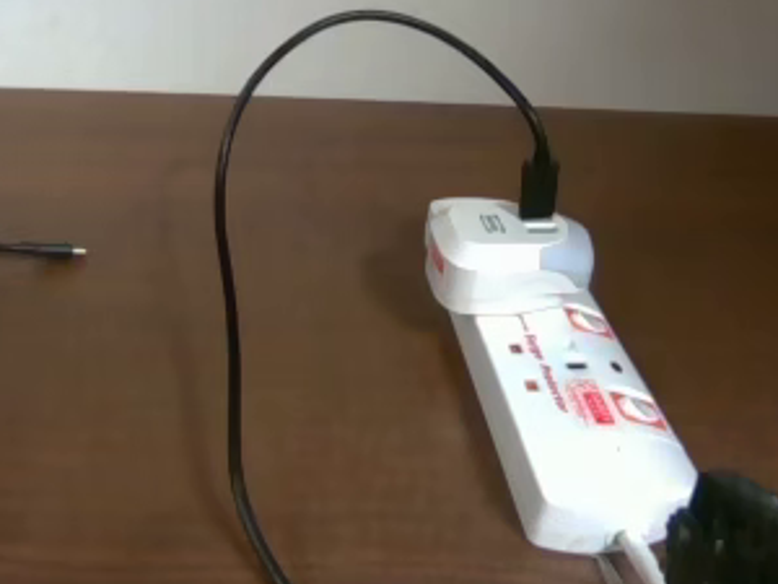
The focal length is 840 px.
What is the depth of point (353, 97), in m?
0.642
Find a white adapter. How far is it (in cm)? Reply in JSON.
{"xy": [600, 473], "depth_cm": 30.2}
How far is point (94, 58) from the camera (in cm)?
60.9
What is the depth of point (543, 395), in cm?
33.3
